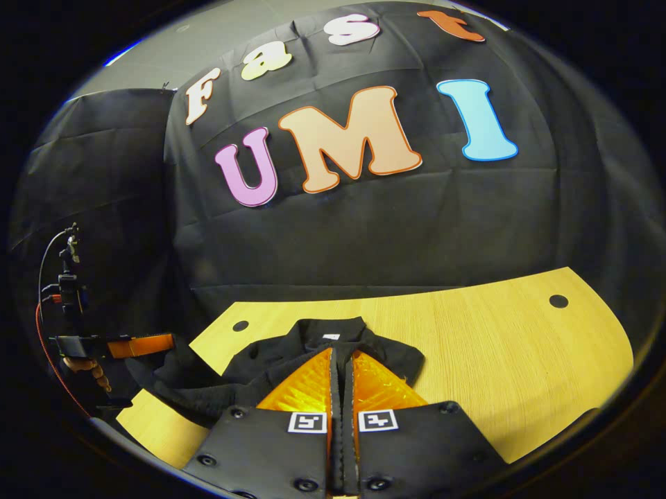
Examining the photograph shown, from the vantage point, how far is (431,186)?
1.862ft

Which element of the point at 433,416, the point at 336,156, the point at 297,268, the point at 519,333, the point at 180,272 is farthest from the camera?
the point at 180,272

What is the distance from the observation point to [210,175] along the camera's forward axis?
79.7cm

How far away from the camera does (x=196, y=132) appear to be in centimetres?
74.7

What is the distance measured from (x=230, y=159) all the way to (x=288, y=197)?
306 millimetres

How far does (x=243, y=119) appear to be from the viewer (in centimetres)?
66.6

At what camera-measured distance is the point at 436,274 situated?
645mm

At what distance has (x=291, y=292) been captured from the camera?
875 mm

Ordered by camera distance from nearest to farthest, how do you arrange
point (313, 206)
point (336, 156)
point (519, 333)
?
point (519, 333) < point (336, 156) < point (313, 206)

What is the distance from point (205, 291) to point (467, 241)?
47.30 inches

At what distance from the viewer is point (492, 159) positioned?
1.519 feet

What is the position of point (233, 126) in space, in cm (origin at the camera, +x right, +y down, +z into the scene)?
(-36.9, -53.7, 68.7)

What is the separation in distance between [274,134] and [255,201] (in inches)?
10.94

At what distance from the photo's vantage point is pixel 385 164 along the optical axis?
1.947ft

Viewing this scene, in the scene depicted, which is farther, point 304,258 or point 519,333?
point 304,258

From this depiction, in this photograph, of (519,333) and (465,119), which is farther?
(465,119)

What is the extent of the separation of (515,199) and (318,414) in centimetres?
69.4

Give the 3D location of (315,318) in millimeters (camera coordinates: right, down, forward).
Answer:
(-47, 205, 579)

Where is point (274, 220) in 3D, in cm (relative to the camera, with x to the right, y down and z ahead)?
(-20.4, -12.1, 78.2)

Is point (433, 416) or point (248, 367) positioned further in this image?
point (248, 367)

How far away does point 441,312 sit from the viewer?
1.518 feet

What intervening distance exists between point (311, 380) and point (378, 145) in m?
0.645

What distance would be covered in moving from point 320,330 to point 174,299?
0.887m
